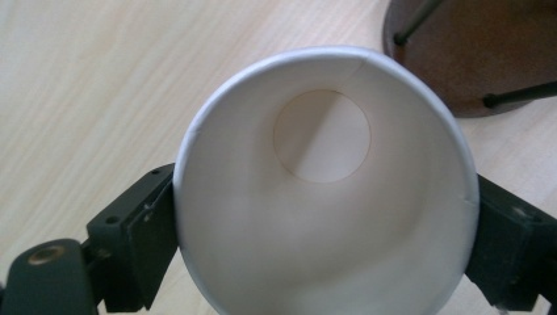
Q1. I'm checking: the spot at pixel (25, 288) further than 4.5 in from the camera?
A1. No

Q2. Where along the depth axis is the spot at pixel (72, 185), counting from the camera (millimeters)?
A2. ~216 mm

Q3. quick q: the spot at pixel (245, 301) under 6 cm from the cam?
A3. No

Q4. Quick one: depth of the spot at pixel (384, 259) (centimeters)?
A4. ~9.5 cm

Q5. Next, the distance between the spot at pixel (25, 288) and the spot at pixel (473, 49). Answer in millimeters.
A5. ~217 mm

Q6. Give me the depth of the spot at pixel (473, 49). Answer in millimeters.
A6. ~167 mm

